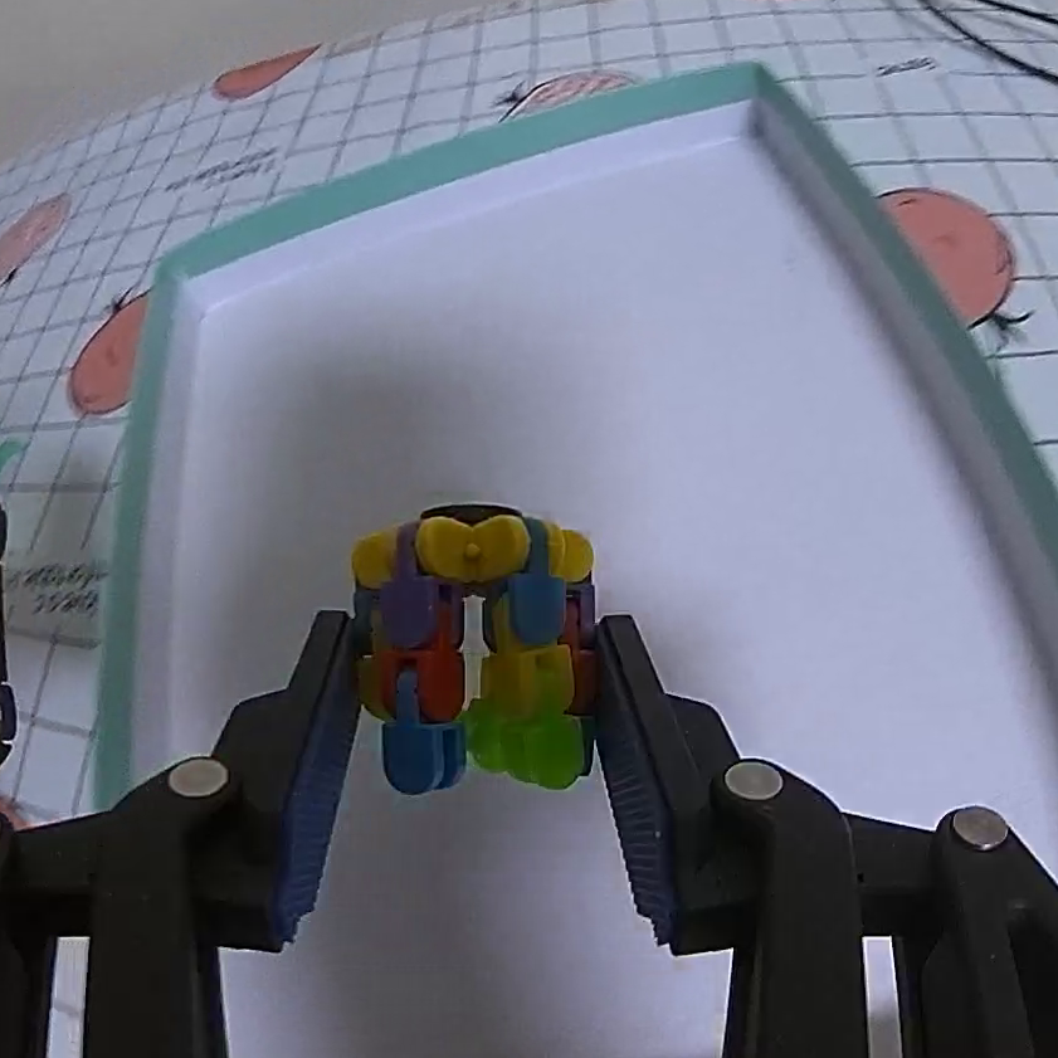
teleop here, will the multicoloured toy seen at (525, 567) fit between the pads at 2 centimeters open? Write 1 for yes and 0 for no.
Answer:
0
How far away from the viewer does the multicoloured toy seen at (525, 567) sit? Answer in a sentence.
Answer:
Seen from the camera, the multicoloured toy seen at (525, 567) lies at a depth of 111 millimeters.
